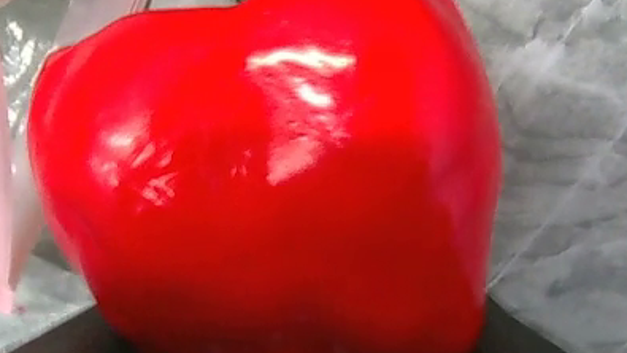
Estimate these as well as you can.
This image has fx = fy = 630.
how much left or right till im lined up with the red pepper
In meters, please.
left 0.001
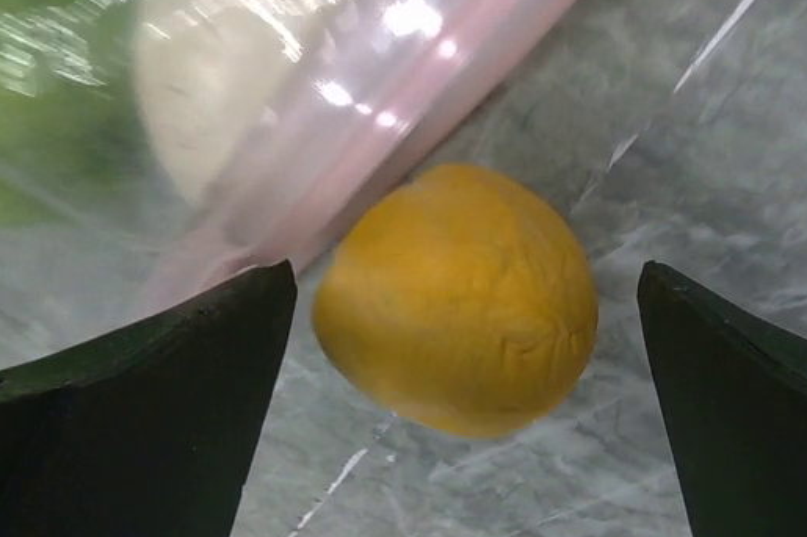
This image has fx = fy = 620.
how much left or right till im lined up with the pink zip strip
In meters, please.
right 0.010
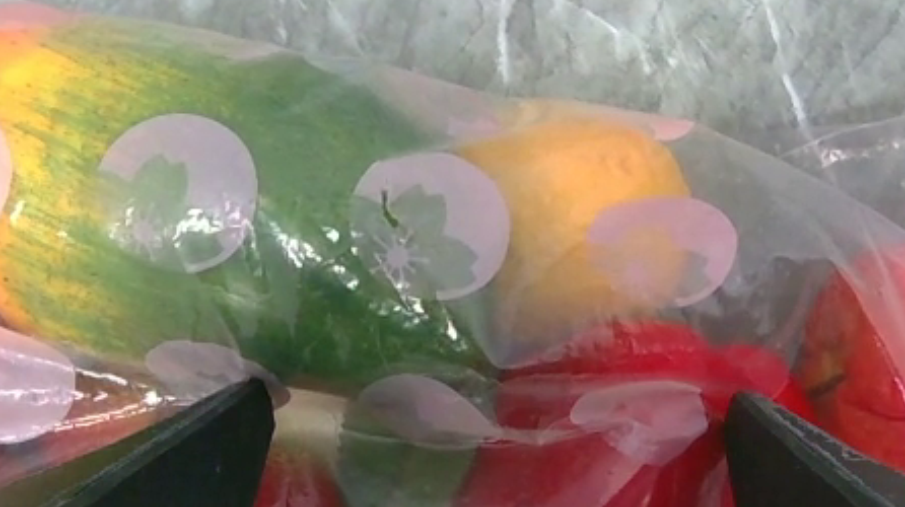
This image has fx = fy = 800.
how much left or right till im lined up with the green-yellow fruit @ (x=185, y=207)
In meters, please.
left 0.053
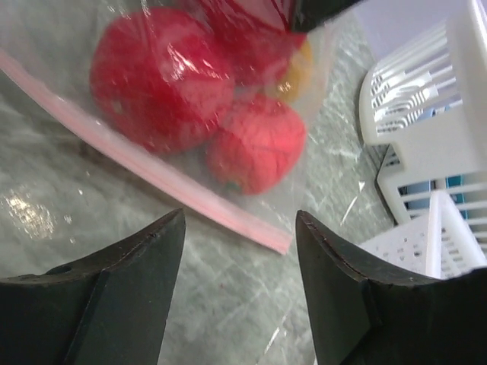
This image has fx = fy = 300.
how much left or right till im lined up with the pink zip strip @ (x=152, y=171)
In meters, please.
left 0.055
